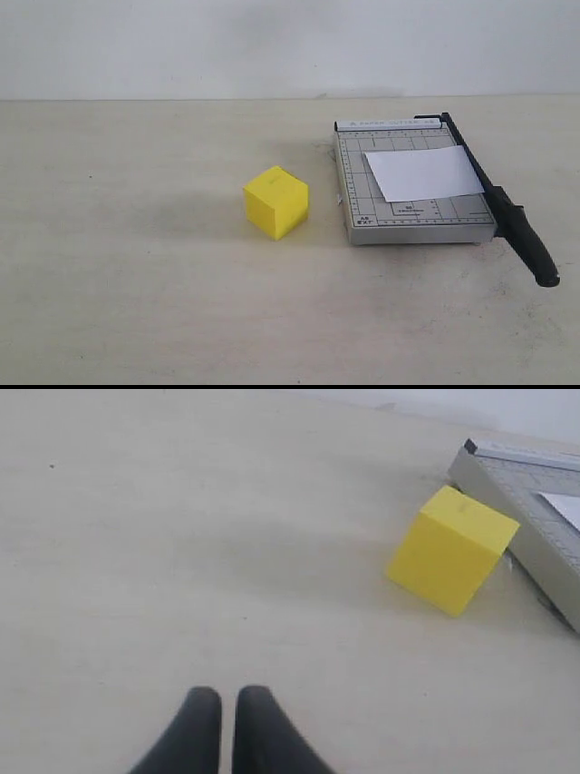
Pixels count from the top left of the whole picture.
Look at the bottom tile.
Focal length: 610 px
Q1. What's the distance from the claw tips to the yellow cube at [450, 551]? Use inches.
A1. 13.1 in

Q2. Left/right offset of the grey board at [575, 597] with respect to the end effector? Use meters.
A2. 0.249 m right

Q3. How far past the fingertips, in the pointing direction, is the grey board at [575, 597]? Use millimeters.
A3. 326 mm

